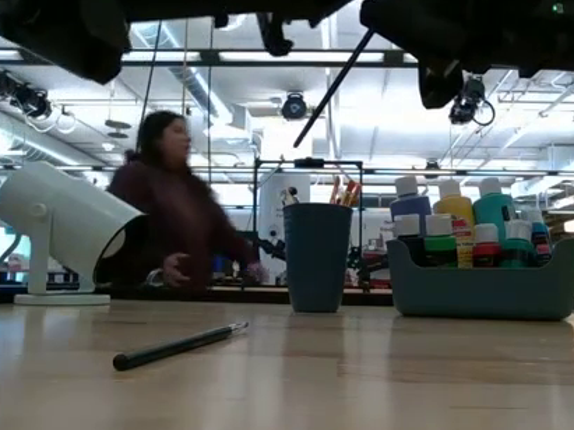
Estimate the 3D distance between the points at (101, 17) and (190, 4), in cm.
5.4
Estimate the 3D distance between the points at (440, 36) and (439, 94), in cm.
8.0
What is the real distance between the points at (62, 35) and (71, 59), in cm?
2.1
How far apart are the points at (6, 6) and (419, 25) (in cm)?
26.0
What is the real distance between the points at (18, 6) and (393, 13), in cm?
23.5
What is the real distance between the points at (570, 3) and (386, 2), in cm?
13.3
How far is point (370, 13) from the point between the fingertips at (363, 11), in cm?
0.9
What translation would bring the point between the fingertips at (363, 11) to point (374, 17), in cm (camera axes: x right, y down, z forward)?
0.8, 0.7, -0.6
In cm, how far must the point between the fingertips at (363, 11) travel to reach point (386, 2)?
1.7
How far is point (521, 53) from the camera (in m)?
0.337
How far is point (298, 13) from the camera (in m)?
0.350
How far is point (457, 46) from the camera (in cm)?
32.4
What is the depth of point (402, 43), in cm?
34.3
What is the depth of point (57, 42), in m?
0.286
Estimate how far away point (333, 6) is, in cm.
34.2
